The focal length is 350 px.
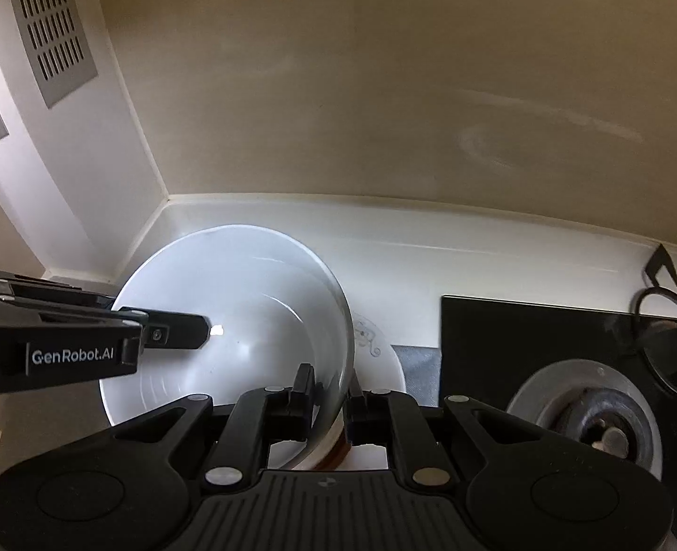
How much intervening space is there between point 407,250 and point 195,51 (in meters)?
0.32

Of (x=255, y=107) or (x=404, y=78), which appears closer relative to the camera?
(x=404, y=78)

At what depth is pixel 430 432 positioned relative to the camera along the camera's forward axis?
2.78 inches

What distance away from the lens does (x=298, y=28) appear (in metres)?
0.26

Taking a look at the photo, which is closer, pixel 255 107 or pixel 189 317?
pixel 189 317

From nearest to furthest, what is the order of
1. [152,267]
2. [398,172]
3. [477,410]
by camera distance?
1. [477,410]
2. [152,267]
3. [398,172]

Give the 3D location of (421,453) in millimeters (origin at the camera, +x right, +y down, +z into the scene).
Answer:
(17, 35, 63)

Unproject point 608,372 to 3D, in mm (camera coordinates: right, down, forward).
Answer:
(281, 94, 277)

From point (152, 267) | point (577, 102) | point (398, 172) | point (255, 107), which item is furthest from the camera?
point (398, 172)

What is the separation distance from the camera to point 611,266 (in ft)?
1.19

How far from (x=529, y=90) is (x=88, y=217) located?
1.487 ft

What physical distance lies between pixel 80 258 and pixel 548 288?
0.54 m

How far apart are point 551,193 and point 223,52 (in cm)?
37.2

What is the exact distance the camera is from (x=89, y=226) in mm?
304

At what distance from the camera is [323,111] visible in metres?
0.32

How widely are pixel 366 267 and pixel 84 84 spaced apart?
1.232 ft

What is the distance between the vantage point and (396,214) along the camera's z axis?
389 mm

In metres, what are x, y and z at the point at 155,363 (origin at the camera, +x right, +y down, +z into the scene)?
(-0.088, 0.041, 0.150)

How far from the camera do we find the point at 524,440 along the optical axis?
0.07 m

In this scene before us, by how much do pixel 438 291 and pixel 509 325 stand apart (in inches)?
3.36

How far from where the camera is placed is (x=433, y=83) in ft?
0.92

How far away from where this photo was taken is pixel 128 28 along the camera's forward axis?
253 millimetres

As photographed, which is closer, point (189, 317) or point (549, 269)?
point (189, 317)
